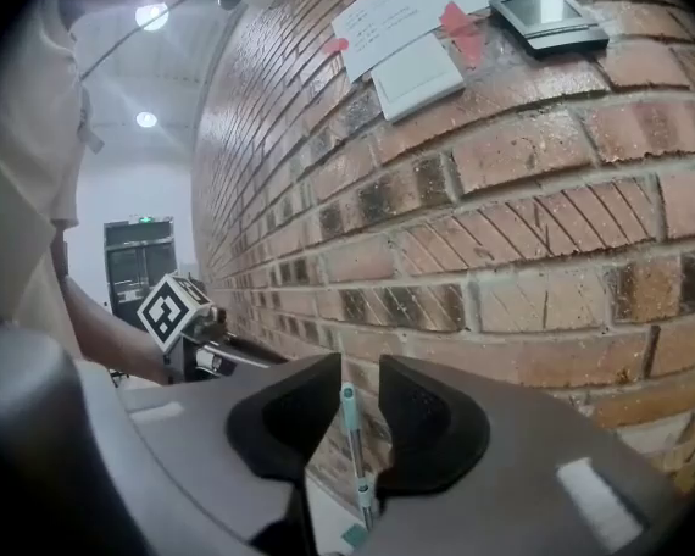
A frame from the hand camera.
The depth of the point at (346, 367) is 299 mm.
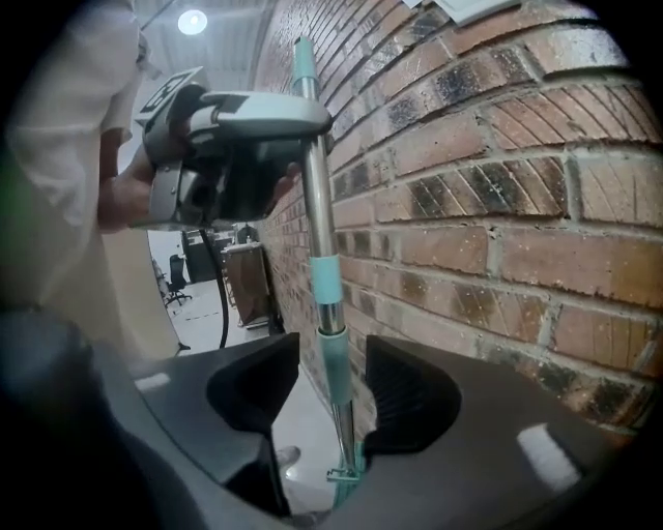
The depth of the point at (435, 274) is 172 mm.
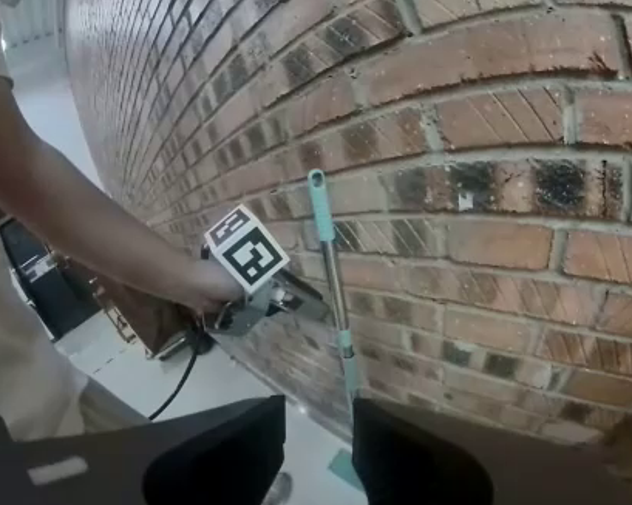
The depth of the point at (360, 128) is 258 mm.
